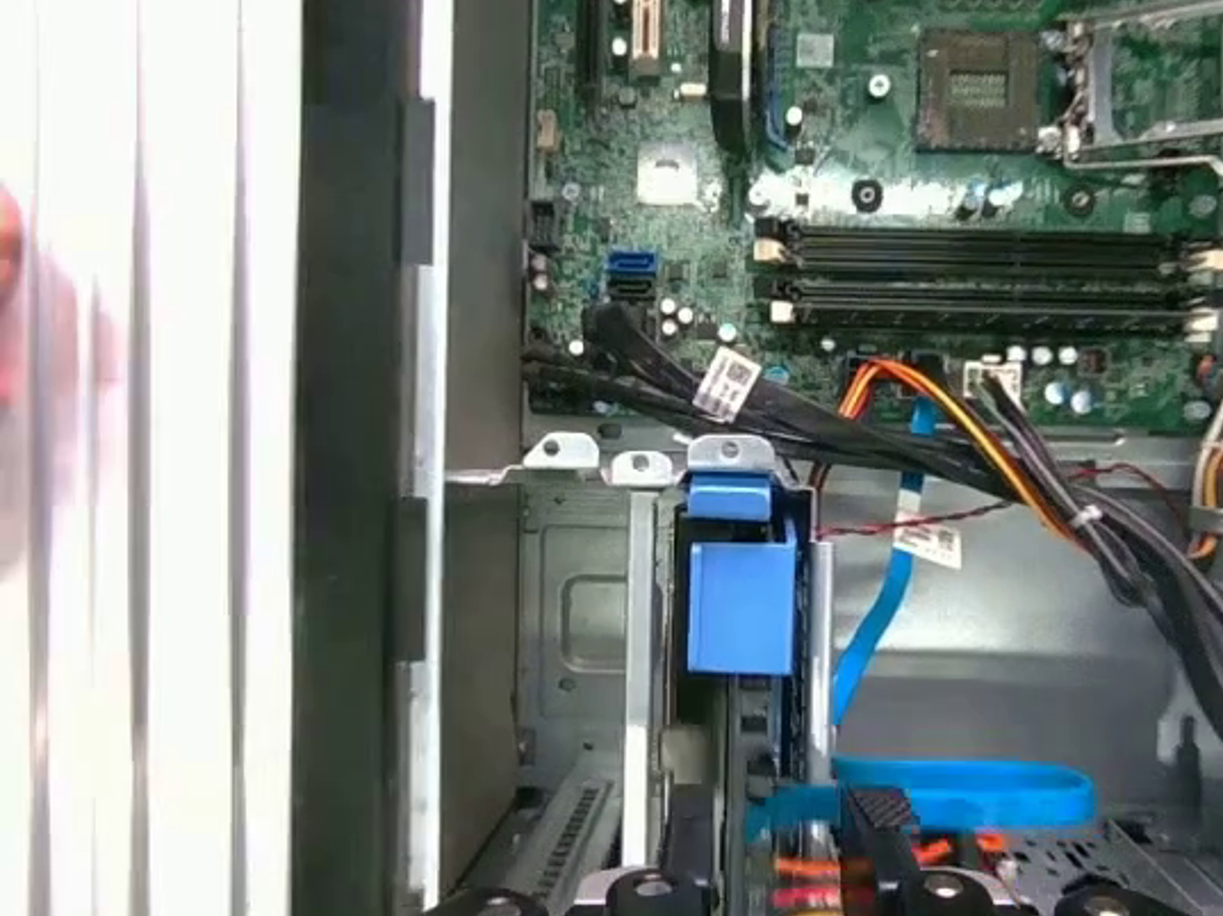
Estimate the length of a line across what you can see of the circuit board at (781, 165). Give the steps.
True size ≈ 24.4 cm
Edges: (531, 157), (1216, 181)
Apparent size = √((1216 - 531)² + (181 - 157)²) = 685 px
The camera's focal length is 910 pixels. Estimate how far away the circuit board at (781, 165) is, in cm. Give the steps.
Depth = focal length · true size / apparent size = 910 · 24.4 / 685 = 32.4 cm
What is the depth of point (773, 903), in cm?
18.3
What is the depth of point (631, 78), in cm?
32.2
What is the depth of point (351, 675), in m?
0.169
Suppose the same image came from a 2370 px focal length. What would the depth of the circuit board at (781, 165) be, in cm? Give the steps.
Depth = focal length · true size / apparent size = 2370 · 24.4 / 685 = 84.4 cm
